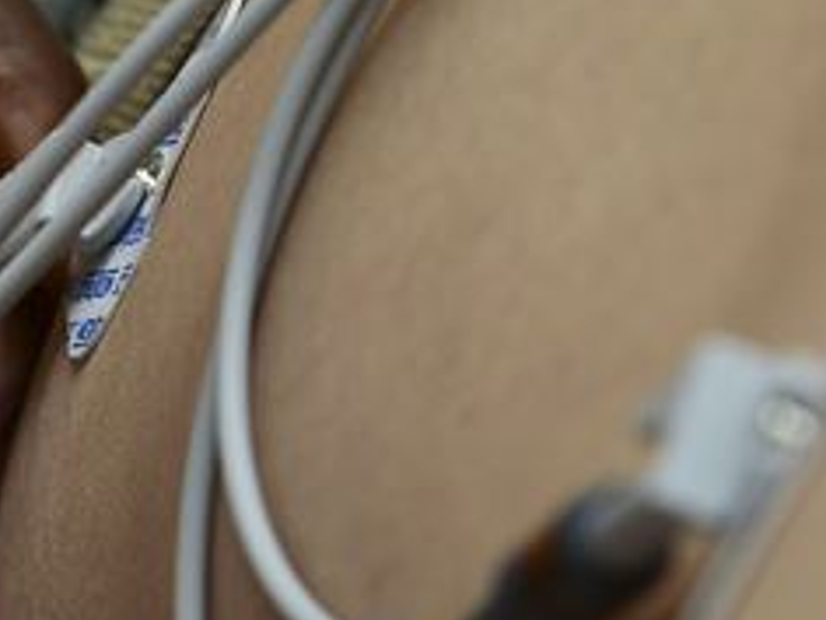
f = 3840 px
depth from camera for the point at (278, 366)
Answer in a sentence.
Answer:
That's 488 mm.
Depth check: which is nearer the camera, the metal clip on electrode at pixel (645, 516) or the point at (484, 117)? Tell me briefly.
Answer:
Looks like the metal clip on electrode at pixel (645, 516).
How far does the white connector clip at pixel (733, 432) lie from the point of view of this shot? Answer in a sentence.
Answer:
Its depth is about 413 mm.
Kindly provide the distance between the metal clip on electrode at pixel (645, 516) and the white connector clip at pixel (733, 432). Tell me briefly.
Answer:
Estimated: 13 mm.
